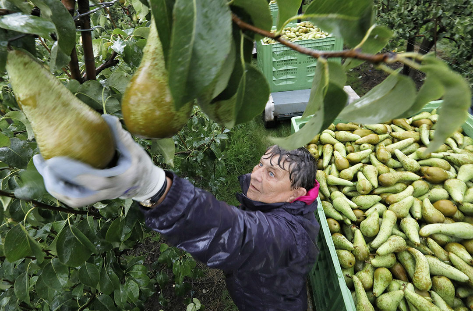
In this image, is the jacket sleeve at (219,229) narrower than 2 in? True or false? false
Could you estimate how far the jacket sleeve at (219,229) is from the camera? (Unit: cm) The depth is 74.0 cm.
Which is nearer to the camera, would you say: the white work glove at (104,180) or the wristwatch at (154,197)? Should be the white work glove.
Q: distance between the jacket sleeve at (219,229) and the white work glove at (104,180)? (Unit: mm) About 312 mm.
